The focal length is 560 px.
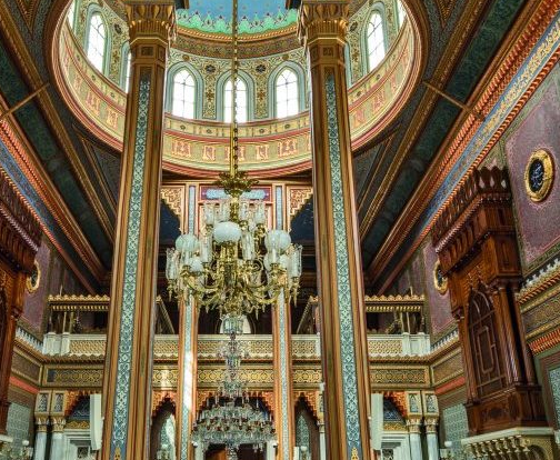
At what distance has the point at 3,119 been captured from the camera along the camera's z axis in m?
9.79

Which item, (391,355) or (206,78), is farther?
(206,78)

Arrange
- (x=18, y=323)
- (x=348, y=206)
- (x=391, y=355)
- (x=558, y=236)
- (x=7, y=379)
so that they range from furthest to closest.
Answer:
(x=391, y=355) > (x=18, y=323) > (x=7, y=379) > (x=558, y=236) > (x=348, y=206)

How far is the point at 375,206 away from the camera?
14.2m

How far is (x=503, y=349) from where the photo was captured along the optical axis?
27.3ft

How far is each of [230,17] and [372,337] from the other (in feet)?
30.6

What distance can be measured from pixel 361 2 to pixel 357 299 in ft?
33.5

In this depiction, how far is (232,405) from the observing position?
33.3ft

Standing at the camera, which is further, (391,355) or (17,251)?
(391,355)

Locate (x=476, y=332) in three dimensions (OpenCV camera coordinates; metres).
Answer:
(3.19, 1.69, 9.36)

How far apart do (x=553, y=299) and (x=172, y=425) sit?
356 inches

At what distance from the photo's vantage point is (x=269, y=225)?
13764 mm

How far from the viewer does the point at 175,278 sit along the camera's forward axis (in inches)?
268

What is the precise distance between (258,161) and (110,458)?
1025 centimetres

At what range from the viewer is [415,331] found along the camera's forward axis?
1328 centimetres

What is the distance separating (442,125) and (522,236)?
3.42m

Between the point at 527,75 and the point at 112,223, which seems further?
the point at 112,223

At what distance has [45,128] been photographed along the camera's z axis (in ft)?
35.7

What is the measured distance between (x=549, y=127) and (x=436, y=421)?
7.17 meters

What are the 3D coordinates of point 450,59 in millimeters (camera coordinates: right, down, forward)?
(2765, -2768, 9606)

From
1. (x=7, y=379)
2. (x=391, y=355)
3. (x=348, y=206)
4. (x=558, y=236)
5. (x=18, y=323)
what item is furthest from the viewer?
(x=391, y=355)

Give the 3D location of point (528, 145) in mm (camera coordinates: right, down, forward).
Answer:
(3593, -1219, 8555)

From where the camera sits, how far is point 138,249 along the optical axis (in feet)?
19.6
